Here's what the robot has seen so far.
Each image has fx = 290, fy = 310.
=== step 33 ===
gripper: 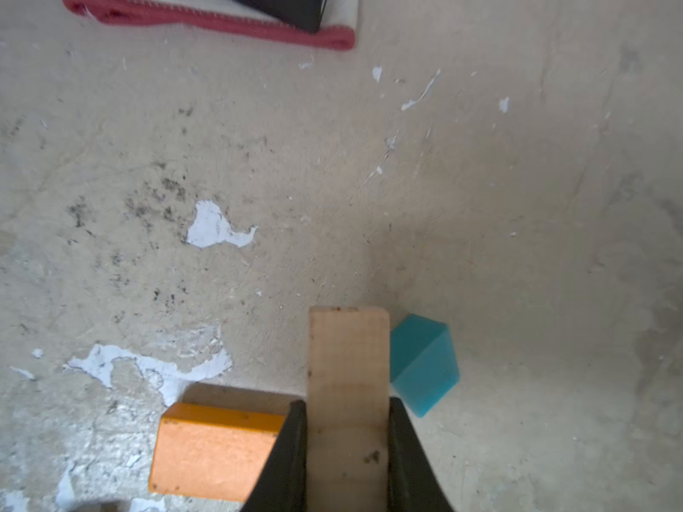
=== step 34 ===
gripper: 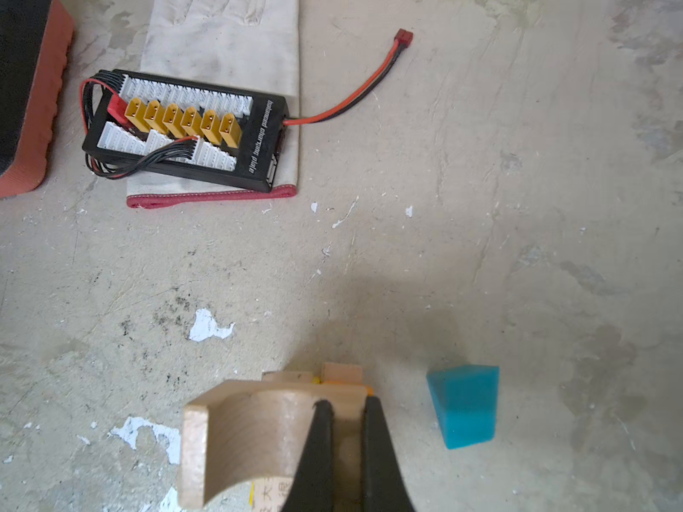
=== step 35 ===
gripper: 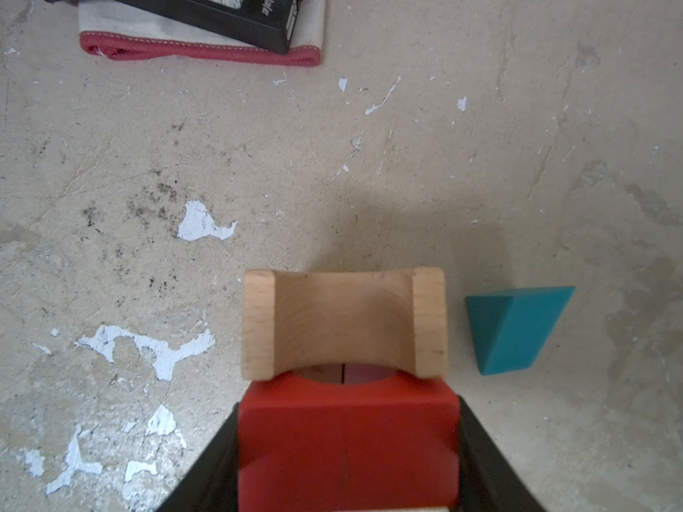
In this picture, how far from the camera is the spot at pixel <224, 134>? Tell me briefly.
Close to 16.3 centimetres.
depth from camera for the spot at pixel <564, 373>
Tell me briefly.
It's about 15.8 centimetres away.
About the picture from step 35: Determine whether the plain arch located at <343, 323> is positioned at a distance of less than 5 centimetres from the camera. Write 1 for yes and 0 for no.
0
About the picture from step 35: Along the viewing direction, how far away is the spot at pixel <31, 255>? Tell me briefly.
About 15.2 centimetres from the camera.
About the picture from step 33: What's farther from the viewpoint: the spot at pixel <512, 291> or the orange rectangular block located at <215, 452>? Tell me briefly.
The more distant is the spot at pixel <512, 291>.
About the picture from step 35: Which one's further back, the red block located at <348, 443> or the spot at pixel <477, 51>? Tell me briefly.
That would be the spot at pixel <477, 51>.
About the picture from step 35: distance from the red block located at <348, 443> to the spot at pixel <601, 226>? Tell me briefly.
approx 18.7 centimetres
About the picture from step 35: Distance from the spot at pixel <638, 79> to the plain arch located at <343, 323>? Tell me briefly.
Straight line: 23.6 centimetres.
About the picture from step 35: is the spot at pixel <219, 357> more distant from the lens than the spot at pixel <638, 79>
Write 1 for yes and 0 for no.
0
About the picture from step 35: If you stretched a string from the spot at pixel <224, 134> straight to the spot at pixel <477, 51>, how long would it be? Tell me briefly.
My estimate is 15.8 centimetres.
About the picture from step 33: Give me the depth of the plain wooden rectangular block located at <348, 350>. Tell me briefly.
Approximately 8.4 centimetres.
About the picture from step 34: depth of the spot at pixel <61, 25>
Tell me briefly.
Approximately 26.5 centimetres.
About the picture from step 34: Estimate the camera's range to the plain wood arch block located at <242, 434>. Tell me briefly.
10.3 centimetres or so.
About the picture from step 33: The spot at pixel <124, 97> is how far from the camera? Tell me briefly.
13.5 centimetres or so.
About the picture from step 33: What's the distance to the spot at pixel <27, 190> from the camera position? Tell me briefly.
12.8 centimetres from the camera.
